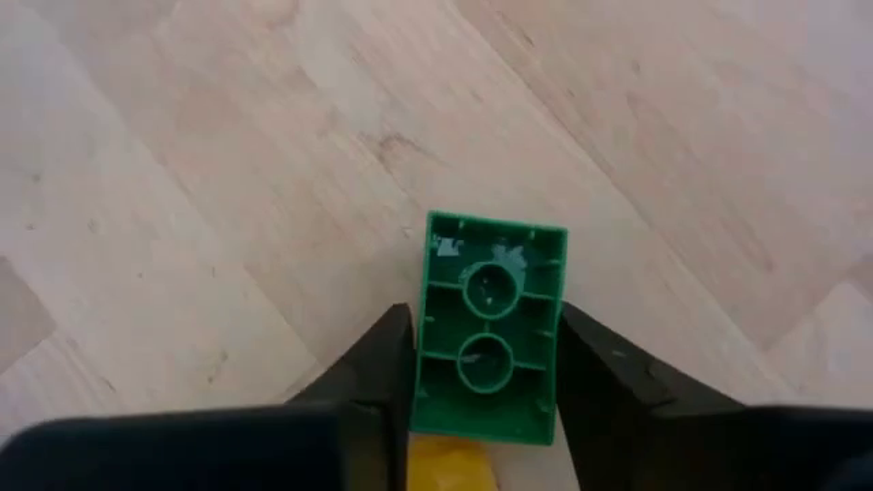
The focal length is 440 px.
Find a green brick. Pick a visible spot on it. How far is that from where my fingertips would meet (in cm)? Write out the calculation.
Where the fingertips would meet: pixel (482, 326), depth ≈ 10.9 cm
Green brick: pixel (493, 288), depth ≈ 9.9 cm
Ahead = object depth − fingertip depth = 9.9 − 10.9 = -1.0 cm
Right of the fingertips ≈ 0.2 cm
Down from the fingertips ≈ -1.0 cm
Total distance = √(ahead² + right² + down²) = √((-1.0)² + 0.2² + (-1.0)²) = 1.4 cm
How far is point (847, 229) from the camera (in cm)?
12.0
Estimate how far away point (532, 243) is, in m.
0.102
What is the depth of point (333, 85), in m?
0.123
